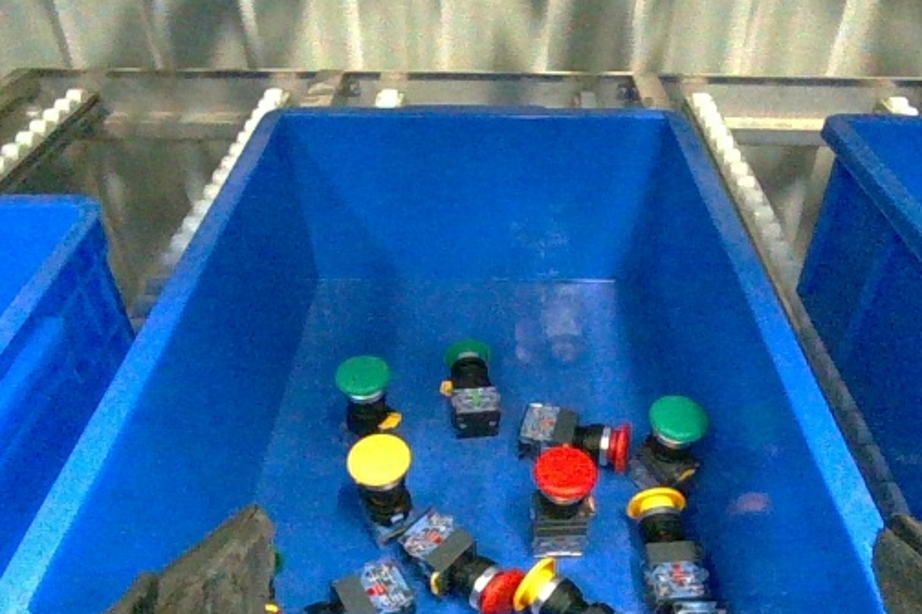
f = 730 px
If you guide a person sharing the camera's view toward the deep blue crate at column 19, row 323 by clock directions, with 12 straight ahead, is it closer to 3 o'clock or 9 o'clock?
9 o'clock.

If you covered the half of the photo that does show the part of the deep blue crate at column 19, row 323, which half would stay visible, left or right?
Right.

